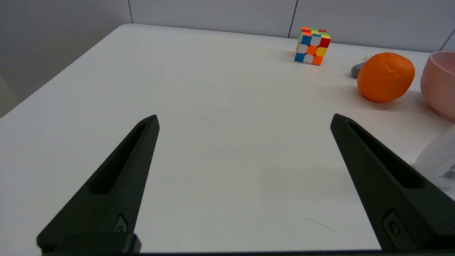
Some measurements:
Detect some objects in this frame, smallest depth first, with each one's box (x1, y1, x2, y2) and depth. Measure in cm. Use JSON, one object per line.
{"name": "white plastic bottle", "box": [414, 125, 455, 188], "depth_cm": 24.4}
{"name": "pink bowl", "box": [421, 52, 455, 122], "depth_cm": 33.1}
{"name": "orange fruit", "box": [357, 52, 415, 102], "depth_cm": 34.0}
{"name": "gray object", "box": [351, 62, 366, 78], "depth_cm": 44.0}
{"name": "rubik's cube", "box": [294, 26, 331, 65], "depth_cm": 45.3}
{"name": "gray object", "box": [290, 0, 455, 52], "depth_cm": 55.9}
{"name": "gray object", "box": [130, 0, 296, 37], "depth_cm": 56.4}

